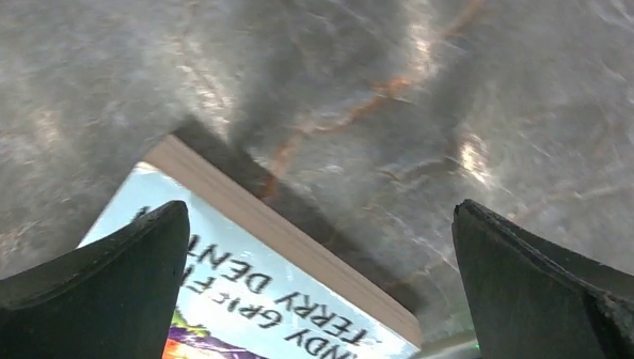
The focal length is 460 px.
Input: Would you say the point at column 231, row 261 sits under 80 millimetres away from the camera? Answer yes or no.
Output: no
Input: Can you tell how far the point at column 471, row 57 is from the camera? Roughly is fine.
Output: approximately 154 millimetres
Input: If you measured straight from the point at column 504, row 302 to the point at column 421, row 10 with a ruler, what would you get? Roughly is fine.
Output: approximately 94 millimetres
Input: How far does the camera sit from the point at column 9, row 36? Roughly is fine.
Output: approximately 165 millimetres
